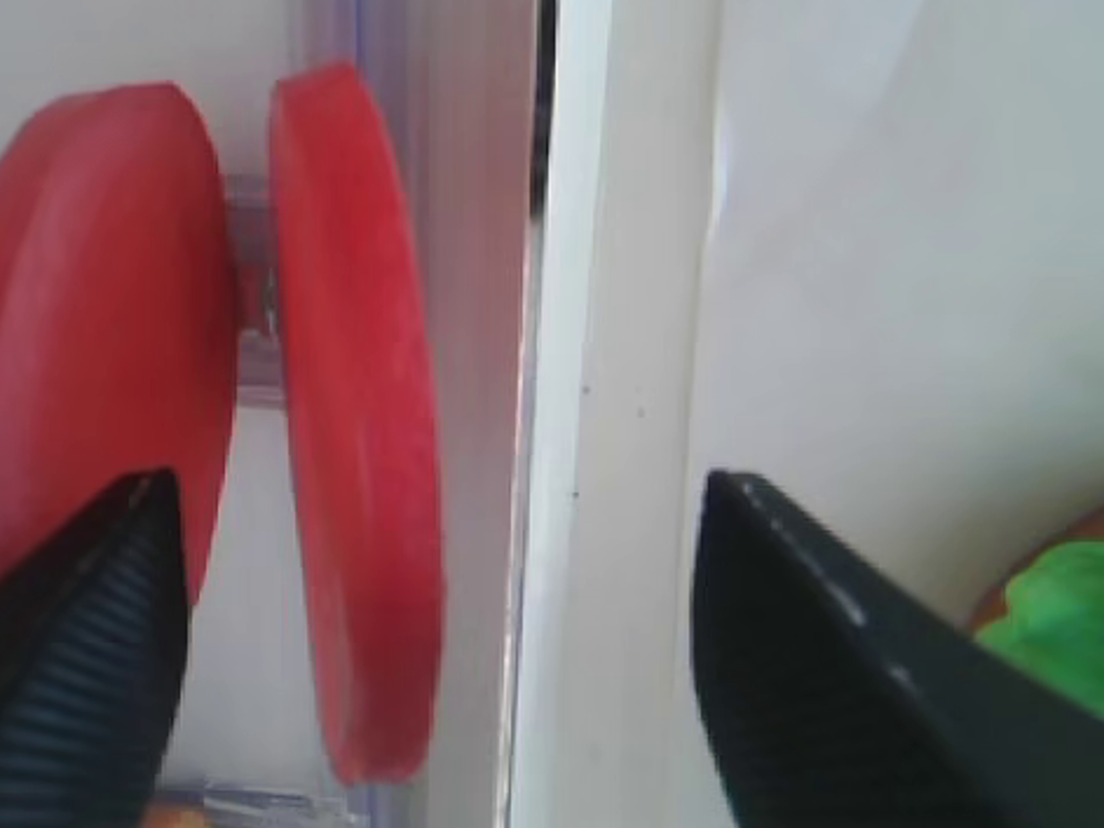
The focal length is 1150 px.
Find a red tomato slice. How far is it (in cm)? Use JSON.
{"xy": [364, 444], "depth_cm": 10.0}
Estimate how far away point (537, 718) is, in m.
0.213
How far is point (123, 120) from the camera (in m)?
0.124
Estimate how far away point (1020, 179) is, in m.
0.166
